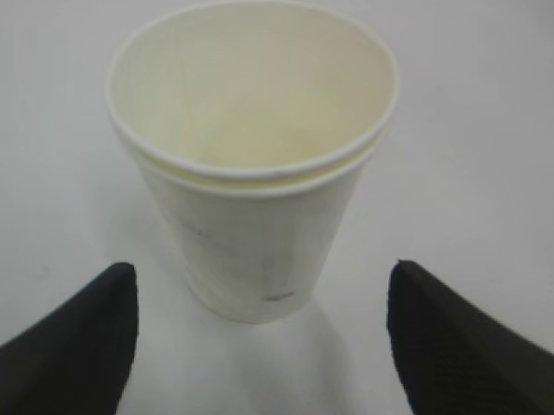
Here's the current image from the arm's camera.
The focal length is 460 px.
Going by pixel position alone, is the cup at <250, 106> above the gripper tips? Yes.
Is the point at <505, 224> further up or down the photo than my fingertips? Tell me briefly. In the photo, the point at <505, 224> appears further up.
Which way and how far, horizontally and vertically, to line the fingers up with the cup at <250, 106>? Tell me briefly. 0.4 centimeters to the left and 3.7 centimeters up, roughly.
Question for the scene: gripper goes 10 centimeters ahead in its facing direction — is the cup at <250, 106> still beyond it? No.
